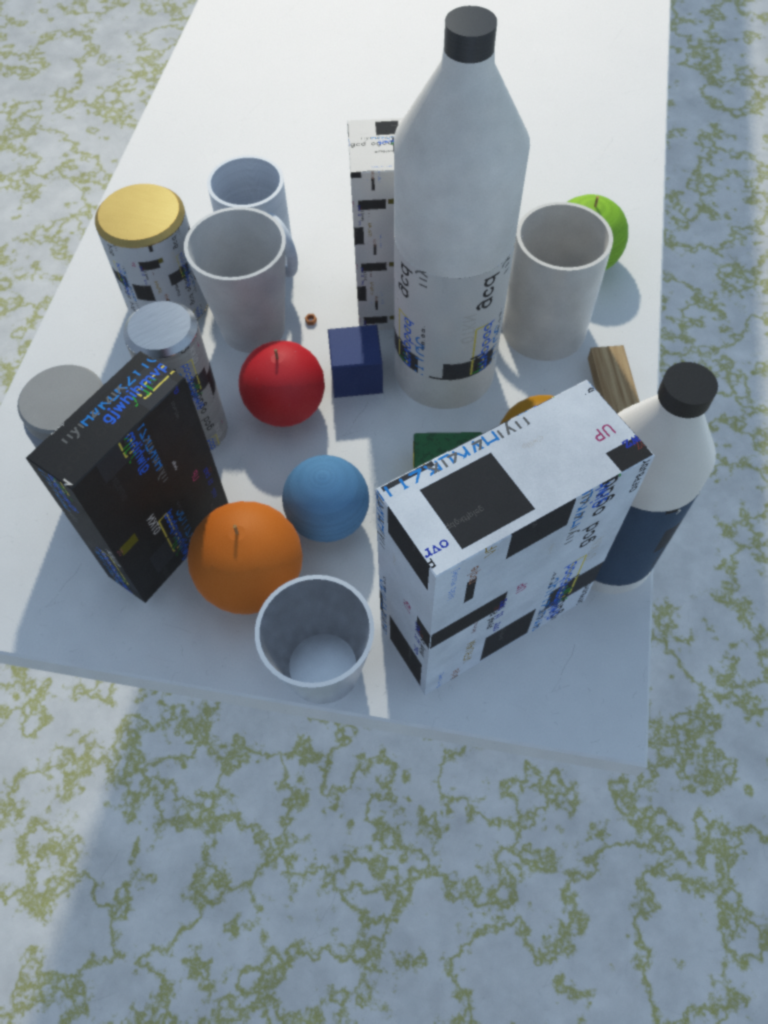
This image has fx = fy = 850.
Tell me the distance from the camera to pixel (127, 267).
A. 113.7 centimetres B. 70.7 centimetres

B. 70.7 centimetres

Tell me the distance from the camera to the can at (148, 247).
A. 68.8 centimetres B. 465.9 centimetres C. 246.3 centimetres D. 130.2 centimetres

A. 68.8 centimetres

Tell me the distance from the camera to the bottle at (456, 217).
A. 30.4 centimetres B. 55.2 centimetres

B. 55.2 centimetres

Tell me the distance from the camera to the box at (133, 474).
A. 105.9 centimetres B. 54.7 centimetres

B. 54.7 centimetres

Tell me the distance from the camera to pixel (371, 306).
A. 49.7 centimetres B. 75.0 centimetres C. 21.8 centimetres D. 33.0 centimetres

B. 75.0 centimetres

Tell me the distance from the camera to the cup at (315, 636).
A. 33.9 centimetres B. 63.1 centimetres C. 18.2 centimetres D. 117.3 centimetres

B. 63.1 centimetres

